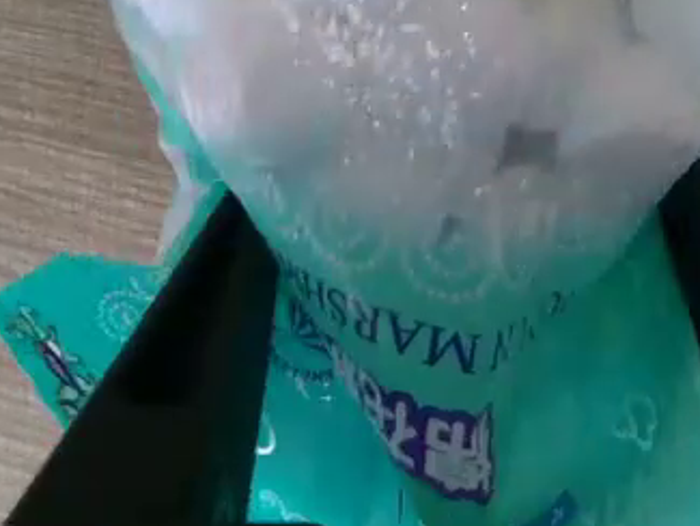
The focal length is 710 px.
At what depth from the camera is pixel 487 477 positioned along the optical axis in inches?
4.43

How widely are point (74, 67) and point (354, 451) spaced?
0.097m

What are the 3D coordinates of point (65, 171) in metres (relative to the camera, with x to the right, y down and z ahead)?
(-0.061, -0.020, 0.157)

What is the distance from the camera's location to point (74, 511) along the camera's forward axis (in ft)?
0.241

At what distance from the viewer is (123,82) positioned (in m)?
0.146

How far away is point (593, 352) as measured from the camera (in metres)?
0.111

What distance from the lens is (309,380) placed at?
11.8 cm

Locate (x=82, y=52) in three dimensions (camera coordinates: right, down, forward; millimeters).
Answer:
(-55, -43, 147)

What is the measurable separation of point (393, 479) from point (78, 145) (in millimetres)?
96

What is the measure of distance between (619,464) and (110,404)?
8.0cm

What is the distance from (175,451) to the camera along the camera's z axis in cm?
7.7

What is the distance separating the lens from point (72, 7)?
14.5 centimetres

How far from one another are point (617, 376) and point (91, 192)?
0.114 m

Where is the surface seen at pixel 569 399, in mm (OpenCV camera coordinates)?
(35, 22, 110)

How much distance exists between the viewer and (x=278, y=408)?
121 mm

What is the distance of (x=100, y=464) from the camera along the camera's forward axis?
0.252 ft
